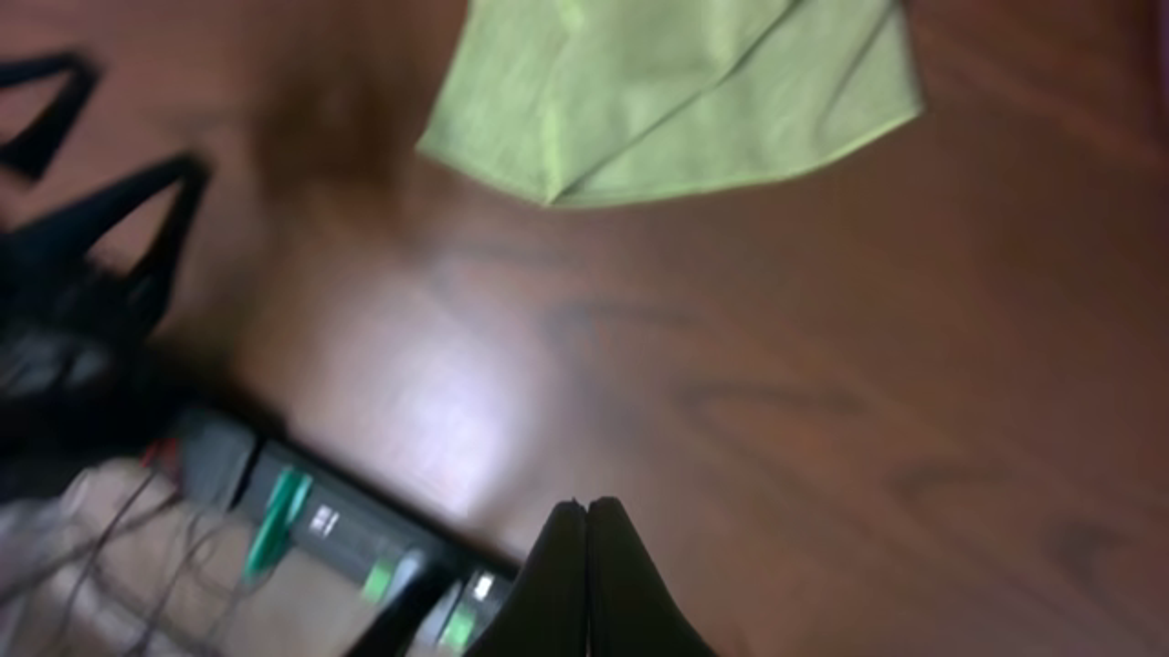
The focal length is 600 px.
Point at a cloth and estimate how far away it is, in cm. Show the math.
Location: (618, 101)
Endpoints: (437, 103), (919, 103)
Span in pixels = 919 − 437 = 482 px
Physical span ≈ 29.2 cm
Depth = focal length × physical span ÷ span in pixels = 600 × 29.2 ÷ 482 = 36.3 cm
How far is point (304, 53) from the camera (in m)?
0.402
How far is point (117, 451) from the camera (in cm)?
39.0
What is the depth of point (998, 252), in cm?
33.4
